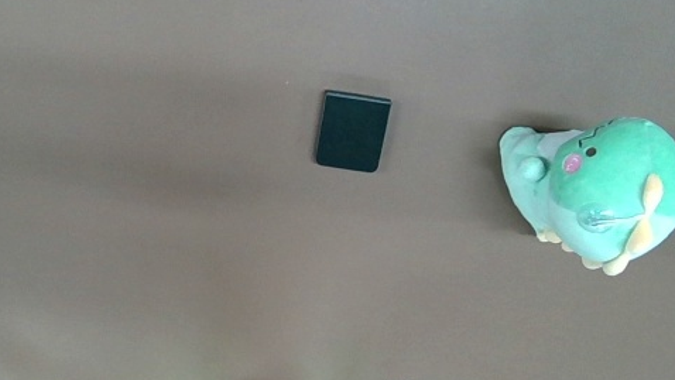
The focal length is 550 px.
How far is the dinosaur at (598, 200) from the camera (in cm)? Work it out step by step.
True size ~ 12.9 cm
Edge pixels: (591, 127), (605, 273)
Apparent size = sqrt((605 - 591)**2 + (273 - 127)**2) = 147 px
Depth = focal length * true size / apparent size = 550 * 12.9 / 147 = 48.3 cm
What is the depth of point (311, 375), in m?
0.736
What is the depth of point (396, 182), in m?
0.633
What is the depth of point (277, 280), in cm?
69.2
